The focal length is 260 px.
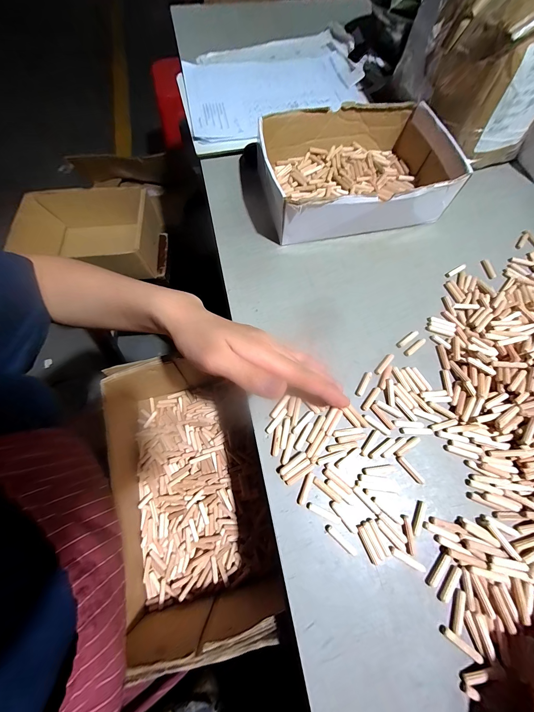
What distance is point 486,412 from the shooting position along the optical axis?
0.26 metres

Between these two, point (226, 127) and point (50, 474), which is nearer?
point (50, 474)

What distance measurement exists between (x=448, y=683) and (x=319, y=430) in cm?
20.2

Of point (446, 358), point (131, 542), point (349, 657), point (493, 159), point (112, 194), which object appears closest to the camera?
point (349, 657)

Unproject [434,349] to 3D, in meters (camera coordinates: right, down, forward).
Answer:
(0.189, -0.007, 0.292)

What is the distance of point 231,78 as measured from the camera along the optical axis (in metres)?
0.44

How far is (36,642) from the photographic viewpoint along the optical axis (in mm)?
165

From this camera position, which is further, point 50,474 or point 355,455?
point 355,455

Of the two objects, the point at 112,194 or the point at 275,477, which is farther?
the point at 112,194

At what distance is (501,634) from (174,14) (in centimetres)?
109.5

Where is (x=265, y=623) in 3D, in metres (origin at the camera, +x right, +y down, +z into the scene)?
(-0.001, 0.245, 0.236)

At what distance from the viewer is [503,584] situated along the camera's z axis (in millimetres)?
212

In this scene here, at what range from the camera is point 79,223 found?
2.389ft

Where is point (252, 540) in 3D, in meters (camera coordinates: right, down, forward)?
(-0.019, 0.238, 0.334)

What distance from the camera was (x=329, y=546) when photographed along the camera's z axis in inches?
8.85

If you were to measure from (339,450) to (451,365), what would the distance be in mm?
159

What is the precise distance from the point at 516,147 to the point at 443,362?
0.38 meters

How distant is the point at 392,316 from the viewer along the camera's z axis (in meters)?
0.31

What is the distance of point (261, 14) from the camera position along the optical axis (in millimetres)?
596

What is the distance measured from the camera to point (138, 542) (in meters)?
0.33

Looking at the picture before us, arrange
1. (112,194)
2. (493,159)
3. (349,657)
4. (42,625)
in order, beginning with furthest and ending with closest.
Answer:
1. (112,194)
2. (493,159)
3. (349,657)
4. (42,625)

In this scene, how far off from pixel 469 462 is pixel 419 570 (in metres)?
0.11

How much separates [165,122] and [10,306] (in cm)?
123.7
